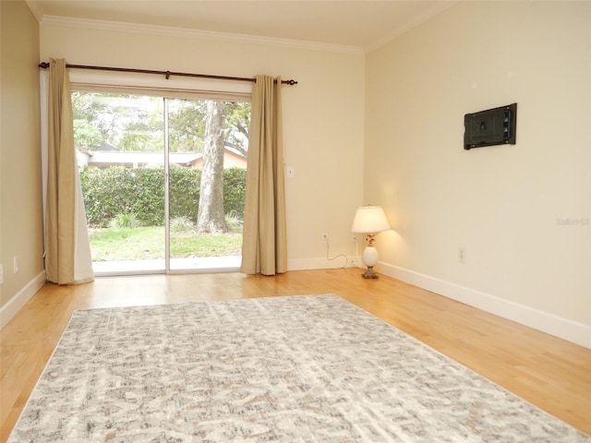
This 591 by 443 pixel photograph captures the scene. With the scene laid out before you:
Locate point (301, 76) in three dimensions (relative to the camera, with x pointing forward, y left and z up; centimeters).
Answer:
(509, -7, 160)

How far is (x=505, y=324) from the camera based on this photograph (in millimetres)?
3096

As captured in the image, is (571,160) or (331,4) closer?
(571,160)

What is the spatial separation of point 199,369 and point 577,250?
224 cm

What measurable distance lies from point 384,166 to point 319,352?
2.85m

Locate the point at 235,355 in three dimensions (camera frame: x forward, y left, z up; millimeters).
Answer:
(2438, 314, -707)

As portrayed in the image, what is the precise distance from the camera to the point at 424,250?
4230 mm

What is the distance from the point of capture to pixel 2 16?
10.3 feet

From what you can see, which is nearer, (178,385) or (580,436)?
(580,436)

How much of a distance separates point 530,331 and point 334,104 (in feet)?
10.6

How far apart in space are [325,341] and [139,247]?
115 inches

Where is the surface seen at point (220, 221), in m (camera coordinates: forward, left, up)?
(5.00, 0.81, 0.00)

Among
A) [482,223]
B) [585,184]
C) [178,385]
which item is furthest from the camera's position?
[482,223]

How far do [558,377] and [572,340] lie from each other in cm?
65

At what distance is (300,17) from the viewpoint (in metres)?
4.29

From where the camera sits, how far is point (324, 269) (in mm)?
5242

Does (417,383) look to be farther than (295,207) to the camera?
No

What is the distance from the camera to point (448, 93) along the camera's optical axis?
3857 mm

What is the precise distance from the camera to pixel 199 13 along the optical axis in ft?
13.7

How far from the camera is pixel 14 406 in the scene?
6.11ft

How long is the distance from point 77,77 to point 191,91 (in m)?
1.06

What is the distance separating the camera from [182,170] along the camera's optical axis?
487 cm

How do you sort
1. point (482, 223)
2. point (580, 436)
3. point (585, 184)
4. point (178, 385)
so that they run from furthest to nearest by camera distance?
point (482, 223), point (585, 184), point (178, 385), point (580, 436)
